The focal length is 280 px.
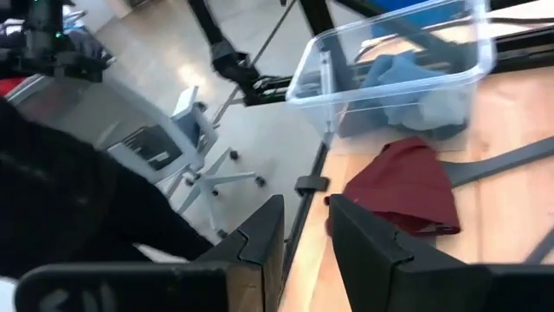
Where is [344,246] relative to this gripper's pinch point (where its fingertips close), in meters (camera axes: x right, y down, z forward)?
(0.010, 0.009, -0.023)

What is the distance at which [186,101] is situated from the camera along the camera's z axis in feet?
4.532

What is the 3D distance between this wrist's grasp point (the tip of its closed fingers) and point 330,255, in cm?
32.3

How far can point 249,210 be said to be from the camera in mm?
1722

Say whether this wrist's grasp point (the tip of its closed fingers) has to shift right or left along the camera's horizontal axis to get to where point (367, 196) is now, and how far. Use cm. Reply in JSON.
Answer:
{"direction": "right", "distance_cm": 10.7}

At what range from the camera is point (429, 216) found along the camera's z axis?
1.044ft

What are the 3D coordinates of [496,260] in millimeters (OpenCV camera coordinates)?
(244, 115, 307)

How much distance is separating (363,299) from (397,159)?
1.085ft

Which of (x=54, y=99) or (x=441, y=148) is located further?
(x=54, y=99)

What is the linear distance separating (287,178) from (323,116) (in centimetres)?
133.3

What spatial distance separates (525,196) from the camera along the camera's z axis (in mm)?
333

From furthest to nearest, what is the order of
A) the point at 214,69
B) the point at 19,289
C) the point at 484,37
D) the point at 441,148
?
the point at 214,69 → the point at 441,148 → the point at 484,37 → the point at 19,289

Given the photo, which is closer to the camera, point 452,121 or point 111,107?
point 452,121

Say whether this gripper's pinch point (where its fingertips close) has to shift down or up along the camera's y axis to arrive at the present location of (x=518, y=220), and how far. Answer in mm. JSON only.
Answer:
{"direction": "down", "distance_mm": 55}

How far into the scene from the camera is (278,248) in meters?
0.078

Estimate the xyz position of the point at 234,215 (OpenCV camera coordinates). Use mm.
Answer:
(-273, 365, 1758)

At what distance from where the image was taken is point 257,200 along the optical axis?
1746 millimetres

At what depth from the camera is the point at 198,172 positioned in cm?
191.4

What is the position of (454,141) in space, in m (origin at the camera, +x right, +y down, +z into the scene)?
(0.255, -0.023, 0.400)

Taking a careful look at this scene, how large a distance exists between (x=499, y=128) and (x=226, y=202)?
64.72 inches

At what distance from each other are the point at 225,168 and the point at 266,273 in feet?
6.829

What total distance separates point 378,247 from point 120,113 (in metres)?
1.387

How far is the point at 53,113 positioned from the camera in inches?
47.12

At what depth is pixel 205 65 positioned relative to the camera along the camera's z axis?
3.601 meters

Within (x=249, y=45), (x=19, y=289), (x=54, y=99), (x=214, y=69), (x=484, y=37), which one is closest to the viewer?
(x=19, y=289)

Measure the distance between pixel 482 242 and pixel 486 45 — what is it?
225mm

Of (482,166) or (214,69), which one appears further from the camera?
(214,69)
